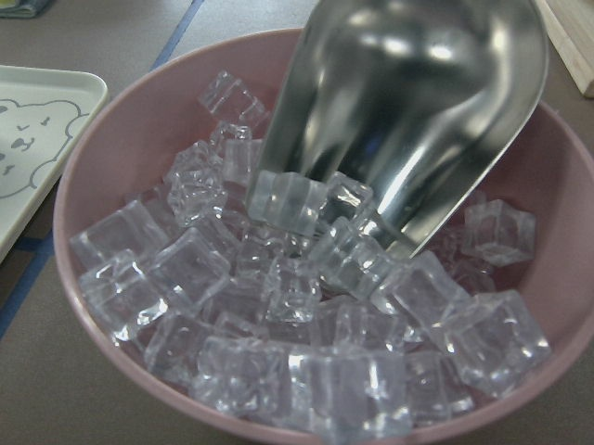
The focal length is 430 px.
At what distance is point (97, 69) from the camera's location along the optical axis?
37.1cm

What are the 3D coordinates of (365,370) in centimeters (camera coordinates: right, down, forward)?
(2.0, 4.3, 12.7)

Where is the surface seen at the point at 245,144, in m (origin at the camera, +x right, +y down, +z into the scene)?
(-0.027, -0.041, 0.221)

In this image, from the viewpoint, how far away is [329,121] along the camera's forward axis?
200 millimetres

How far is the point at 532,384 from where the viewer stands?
12.5cm

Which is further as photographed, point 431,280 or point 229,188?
point 229,188

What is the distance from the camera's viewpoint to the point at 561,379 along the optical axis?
210 mm

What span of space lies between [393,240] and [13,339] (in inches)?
7.78

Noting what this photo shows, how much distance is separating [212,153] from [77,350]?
0.121 metres

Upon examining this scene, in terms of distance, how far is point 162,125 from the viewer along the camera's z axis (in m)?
0.212

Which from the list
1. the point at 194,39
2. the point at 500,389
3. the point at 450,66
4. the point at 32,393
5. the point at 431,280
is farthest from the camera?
the point at 194,39

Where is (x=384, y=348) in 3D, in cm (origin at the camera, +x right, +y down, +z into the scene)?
(3.1, 4.3, 15.2)

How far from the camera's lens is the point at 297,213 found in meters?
0.191

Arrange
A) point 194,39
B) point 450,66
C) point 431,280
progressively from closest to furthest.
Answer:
1. point 431,280
2. point 450,66
3. point 194,39

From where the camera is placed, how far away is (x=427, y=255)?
0.564 ft

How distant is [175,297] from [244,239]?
0.160 ft

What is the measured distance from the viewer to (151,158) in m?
0.212

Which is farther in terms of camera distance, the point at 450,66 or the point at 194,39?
the point at 194,39

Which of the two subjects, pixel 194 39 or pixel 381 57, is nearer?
pixel 381 57

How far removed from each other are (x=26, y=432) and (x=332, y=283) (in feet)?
0.507

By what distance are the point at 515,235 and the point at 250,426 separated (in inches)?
5.51

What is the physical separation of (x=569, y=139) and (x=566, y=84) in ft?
0.769

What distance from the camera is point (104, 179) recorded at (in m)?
0.183
